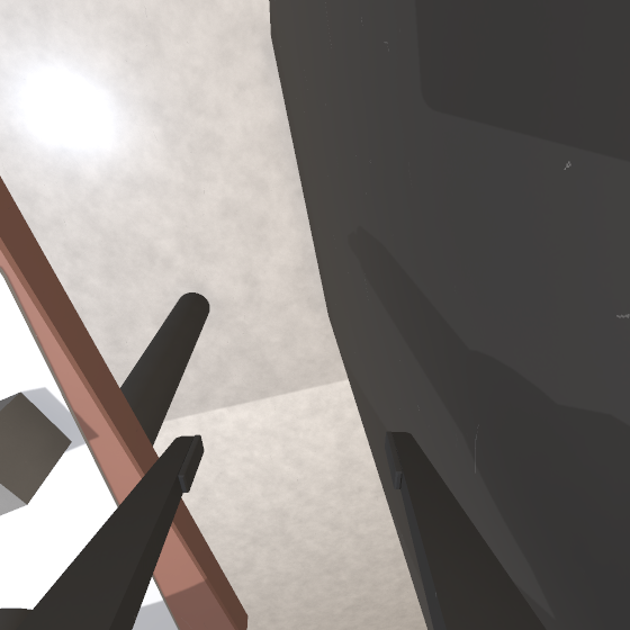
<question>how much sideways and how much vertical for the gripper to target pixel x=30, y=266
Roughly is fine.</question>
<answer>152 millimetres left and 29 millimetres up.</answer>
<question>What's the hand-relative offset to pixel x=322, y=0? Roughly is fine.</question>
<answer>10 millimetres right, 161 millimetres up and 162 millimetres forward.</answer>
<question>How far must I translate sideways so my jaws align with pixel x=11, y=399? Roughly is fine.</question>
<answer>172 millimetres left.</answer>
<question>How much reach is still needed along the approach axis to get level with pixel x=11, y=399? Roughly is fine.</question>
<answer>75 millimetres.</answer>
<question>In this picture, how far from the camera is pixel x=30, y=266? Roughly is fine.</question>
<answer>193 millimetres.</answer>
